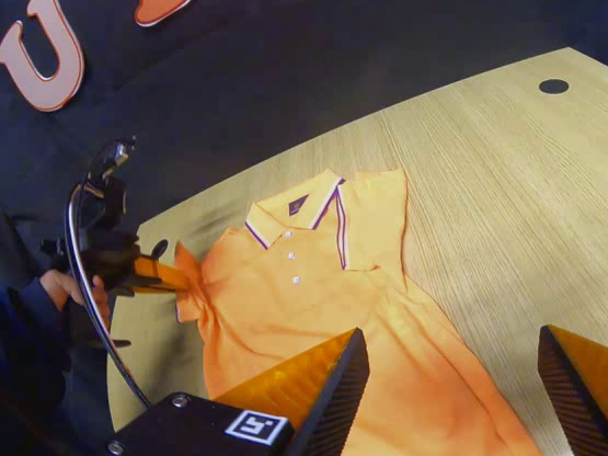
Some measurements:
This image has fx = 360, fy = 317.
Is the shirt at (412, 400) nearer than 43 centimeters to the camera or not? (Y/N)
Y
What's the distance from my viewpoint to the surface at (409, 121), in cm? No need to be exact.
~54 centimeters
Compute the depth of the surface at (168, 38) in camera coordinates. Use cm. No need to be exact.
~46 centimeters
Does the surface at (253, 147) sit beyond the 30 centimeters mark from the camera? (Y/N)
Y
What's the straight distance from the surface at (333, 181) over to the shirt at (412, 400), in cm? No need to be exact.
~36 centimeters
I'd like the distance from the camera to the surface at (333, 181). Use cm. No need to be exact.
~51 centimeters
